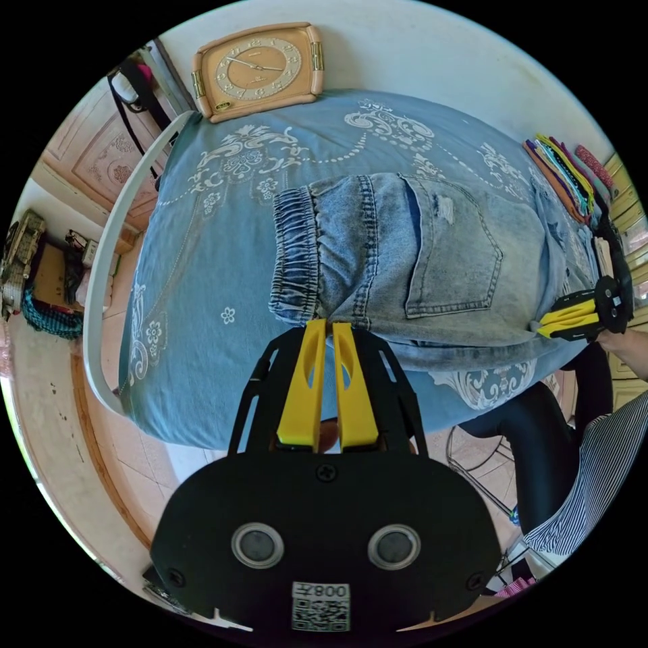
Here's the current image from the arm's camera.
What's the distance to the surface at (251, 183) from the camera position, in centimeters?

Around 25.8 cm.

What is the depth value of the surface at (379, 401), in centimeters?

Around 7.4 cm.

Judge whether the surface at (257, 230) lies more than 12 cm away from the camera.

Yep.

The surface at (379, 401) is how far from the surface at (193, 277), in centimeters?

Around 29.9 cm.

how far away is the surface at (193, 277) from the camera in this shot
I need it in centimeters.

Around 23.8 cm.

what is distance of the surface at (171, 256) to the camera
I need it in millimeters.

Around 243 mm.

